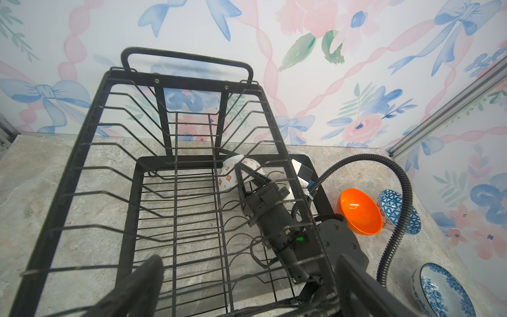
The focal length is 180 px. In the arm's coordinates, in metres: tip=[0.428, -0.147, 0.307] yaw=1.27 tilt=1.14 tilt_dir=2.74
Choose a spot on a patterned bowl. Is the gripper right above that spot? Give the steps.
Patterned bowl: pixel (226, 179)
Going straight down, the gripper lands at: (209, 298)
Offset right in the image ~ 0.003 m
Offset up in the image ~ 0.169 m
Image right, in the arm's axes = (cos(yaw), sin(yaw)) = (cos(1.27), sin(1.27)) = (0.296, 0.955)
Image up, in the arm's axes = (-sin(yaw), cos(yaw)) = (-0.955, 0.296)
Move = offset right * image right + offset up * image up = 0.003 * (0.296, 0.955) + 0.169 * (-0.955, 0.296) = (-0.161, 0.053) m
New position = tip + move = (0.428, -0.147) + (-0.161, 0.053) = (0.267, -0.094) m
Length of the move = sqrt((-0.161)**2 + 0.053**2) = 0.169 m
Lined up (within 0.02 m)? 0.169 >= 0.02, so no
